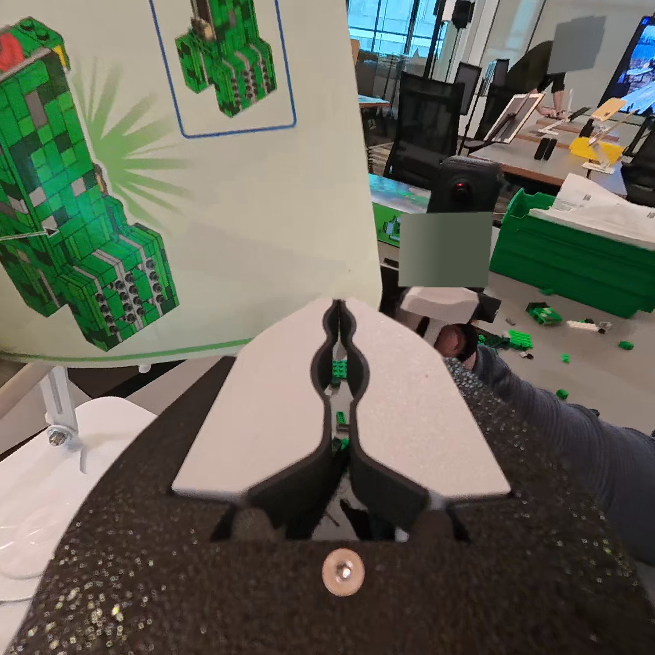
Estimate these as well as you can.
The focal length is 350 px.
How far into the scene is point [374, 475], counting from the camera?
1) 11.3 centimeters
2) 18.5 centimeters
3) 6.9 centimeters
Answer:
3
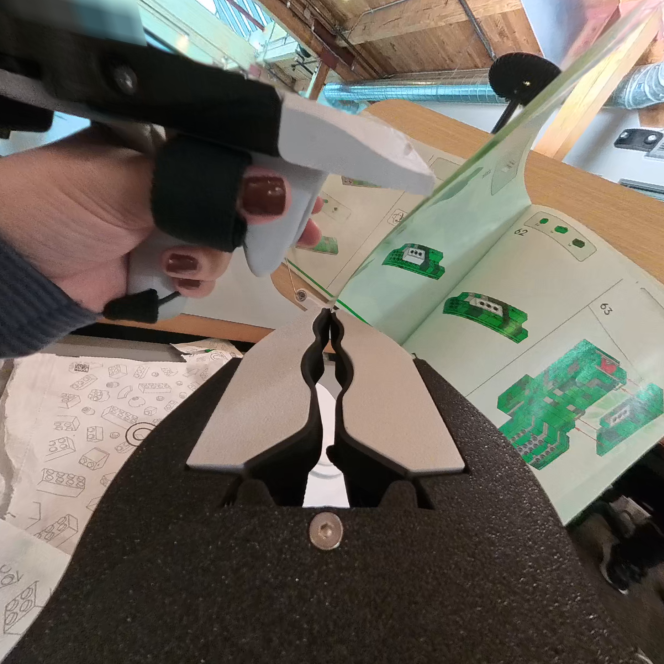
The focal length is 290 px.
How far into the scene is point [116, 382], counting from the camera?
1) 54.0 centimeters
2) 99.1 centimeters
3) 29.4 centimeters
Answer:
3
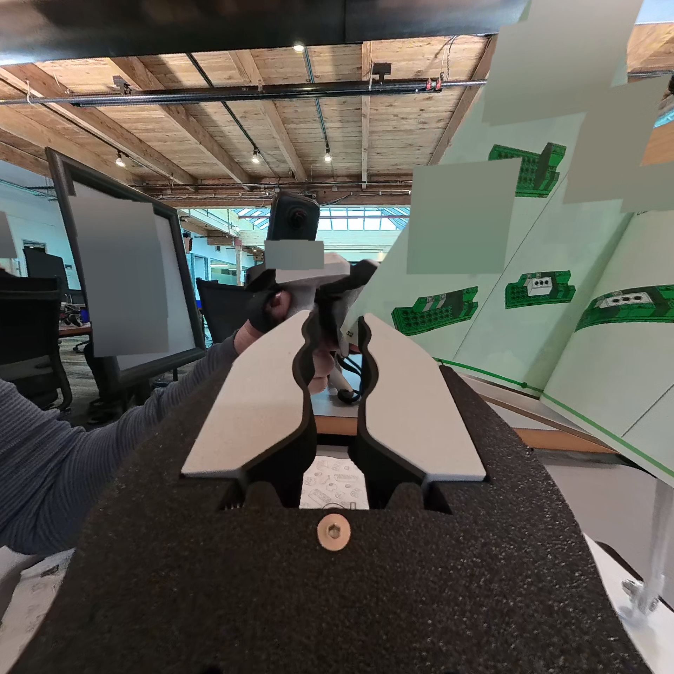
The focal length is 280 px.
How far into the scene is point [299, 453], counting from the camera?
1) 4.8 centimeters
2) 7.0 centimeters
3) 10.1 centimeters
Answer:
2
